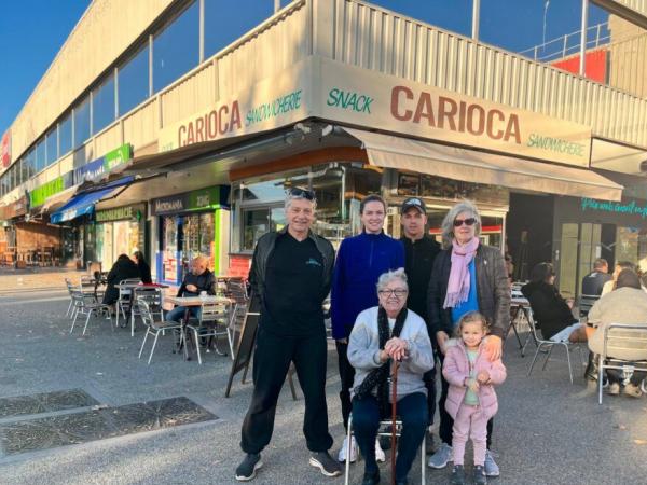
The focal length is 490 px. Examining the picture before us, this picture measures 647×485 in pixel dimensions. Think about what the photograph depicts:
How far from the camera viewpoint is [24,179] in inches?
1206

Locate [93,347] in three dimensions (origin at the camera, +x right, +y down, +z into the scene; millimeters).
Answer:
(-3154, 1443, 6870)

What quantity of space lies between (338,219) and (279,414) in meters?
4.45

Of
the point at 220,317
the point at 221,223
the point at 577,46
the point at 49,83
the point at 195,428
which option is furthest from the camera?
the point at 49,83

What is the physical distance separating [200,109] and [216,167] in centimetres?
123

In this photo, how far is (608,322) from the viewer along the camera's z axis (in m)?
4.70

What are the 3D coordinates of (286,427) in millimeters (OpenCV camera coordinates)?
(-297, 1490, 3973)

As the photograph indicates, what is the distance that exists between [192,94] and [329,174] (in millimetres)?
3574

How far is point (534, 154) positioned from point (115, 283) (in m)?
8.00

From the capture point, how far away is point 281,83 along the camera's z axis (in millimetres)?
6980

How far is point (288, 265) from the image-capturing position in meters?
3.11

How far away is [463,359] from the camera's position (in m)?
3.15

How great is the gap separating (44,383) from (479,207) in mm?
7677

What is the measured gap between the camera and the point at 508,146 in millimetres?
8732

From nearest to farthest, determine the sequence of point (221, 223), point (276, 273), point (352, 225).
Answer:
point (276, 273) → point (352, 225) → point (221, 223)

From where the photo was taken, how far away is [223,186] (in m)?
12.5

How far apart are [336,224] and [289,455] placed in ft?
17.0

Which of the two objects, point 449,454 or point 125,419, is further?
point 125,419

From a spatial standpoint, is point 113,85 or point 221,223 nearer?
point 221,223

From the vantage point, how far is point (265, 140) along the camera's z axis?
7880mm

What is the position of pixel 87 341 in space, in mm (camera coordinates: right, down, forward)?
(-3428, 1439, 7299)

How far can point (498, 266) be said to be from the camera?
323 centimetres

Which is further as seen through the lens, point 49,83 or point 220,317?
point 49,83
